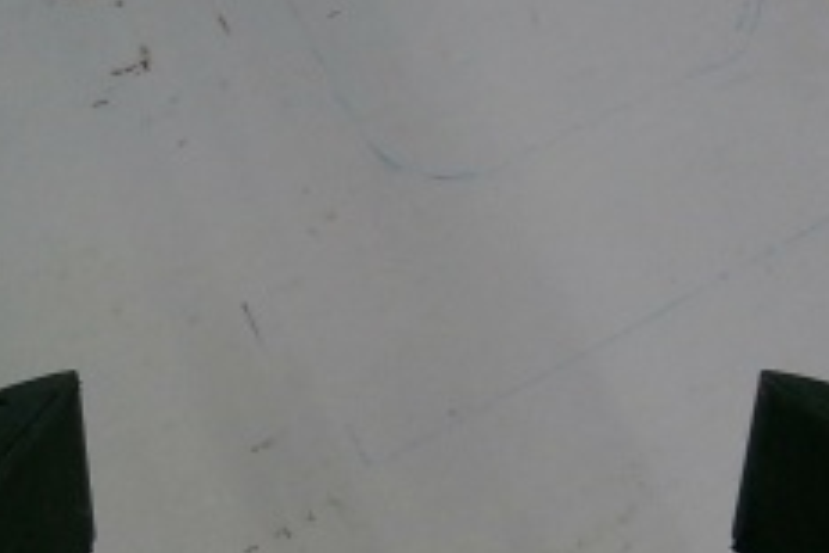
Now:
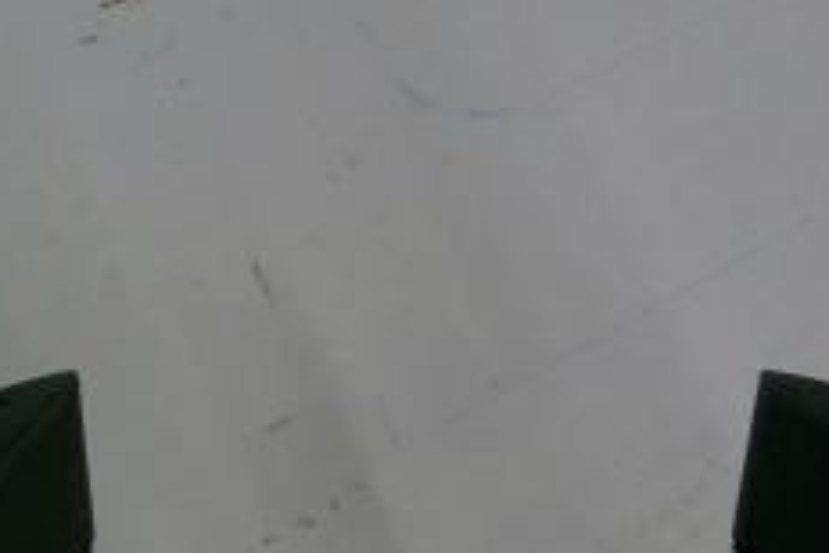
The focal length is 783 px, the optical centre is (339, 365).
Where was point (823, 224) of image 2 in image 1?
[737, 280]
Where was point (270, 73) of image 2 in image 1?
[260, 137]
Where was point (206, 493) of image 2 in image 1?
[195, 506]
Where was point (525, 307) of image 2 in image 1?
[480, 346]
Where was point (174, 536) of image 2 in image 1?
[166, 545]
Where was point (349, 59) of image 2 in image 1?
[330, 127]
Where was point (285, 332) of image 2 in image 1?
[269, 364]
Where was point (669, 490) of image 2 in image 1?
[604, 509]
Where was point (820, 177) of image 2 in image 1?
[734, 240]
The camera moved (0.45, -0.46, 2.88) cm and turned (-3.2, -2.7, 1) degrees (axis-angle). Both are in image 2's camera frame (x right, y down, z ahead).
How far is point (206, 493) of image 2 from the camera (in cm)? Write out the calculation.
In image 1: (195, 506)
Lens distortion: small
With the camera's turn undone = (195, 506) rotated by (3.2, 2.7, -1) degrees = (236, 463)
Parallax in x = 236 - 206 = 30 px
Pixels from centre = 236 - 339 = -103 px
Depth = (focal length × move right - pixels from centre × move ahead) / parallax = (783 × 0.45 - (-103) × 2.88) / 30 = (352.35 - (-296.64)) / 30 = 648.99 / 30 = 21.6 cm
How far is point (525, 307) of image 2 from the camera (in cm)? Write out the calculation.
In image 1: (480, 346)
Lens distortion: small
With the camera's turn undone = (480, 346) rotated by (3.2, 2.7, -1) degrees = (518, 299)
Parallax in y = 299 - 307 = -8 px, too small to triangulate
Depth by eye ≈ 22.8 cm
